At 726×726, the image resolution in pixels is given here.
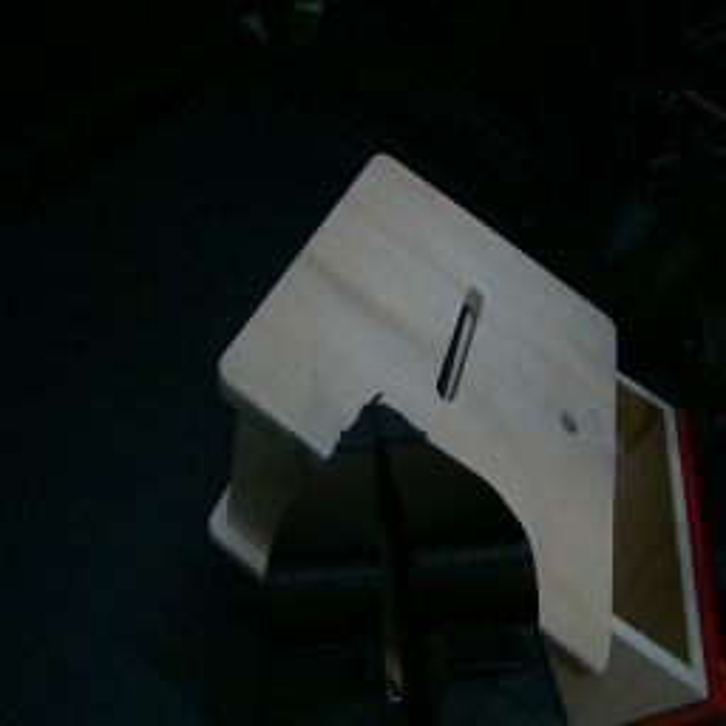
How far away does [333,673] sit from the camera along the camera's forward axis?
7.1 cm

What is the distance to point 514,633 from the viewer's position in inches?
2.89

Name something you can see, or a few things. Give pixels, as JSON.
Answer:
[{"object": "cream casing", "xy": [426, 355]}]
